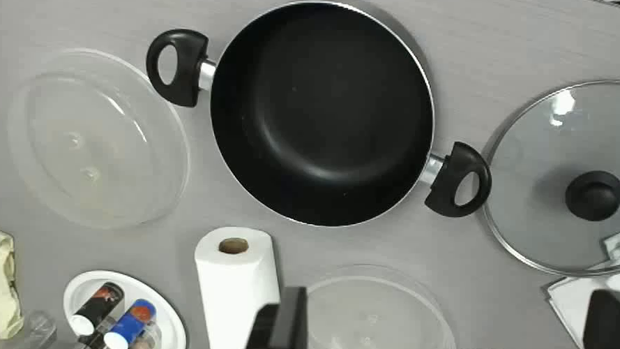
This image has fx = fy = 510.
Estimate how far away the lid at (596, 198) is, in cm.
65.3
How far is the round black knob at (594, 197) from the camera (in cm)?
58.3
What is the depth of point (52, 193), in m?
0.78
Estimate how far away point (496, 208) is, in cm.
66.9
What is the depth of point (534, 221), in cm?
66.7
